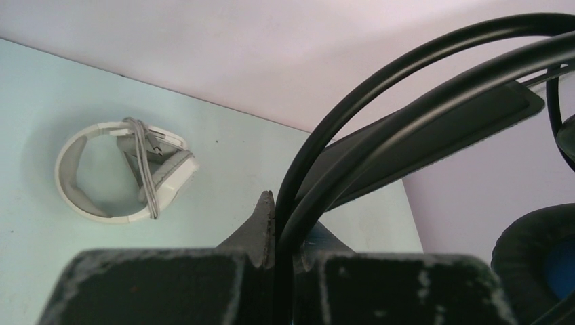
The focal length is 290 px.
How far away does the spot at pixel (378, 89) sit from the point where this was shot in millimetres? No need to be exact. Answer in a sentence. The spot at pixel (378, 89) sits 91 millimetres from the camera.
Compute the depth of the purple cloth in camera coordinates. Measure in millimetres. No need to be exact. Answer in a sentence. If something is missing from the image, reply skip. skip
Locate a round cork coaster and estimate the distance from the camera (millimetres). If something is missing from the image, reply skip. skip
